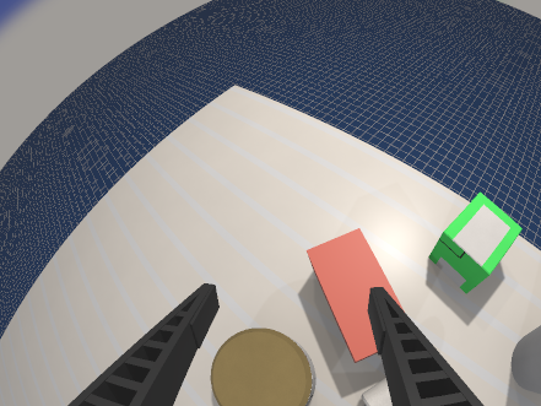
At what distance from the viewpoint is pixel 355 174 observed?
31.6 centimetres

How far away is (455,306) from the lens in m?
0.207

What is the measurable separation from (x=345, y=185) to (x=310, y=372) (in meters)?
0.200

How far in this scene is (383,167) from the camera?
1.025ft

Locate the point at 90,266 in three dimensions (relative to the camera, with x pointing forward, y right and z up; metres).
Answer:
(0.347, -0.261, -0.083)

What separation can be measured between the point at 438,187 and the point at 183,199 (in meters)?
0.312

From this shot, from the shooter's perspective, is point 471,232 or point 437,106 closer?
point 471,232

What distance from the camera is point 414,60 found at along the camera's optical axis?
1.564m

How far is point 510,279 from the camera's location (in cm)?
20.1

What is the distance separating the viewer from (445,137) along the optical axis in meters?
1.146

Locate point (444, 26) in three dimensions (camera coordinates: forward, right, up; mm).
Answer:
(1842, 1432, 1612)

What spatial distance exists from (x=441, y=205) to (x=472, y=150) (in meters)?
1.125

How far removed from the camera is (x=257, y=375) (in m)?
0.192

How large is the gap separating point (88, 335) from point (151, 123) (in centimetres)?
177.9

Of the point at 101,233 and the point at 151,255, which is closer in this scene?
the point at 151,255

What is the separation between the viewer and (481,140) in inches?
42.91

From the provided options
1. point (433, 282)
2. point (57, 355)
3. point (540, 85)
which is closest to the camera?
point (433, 282)
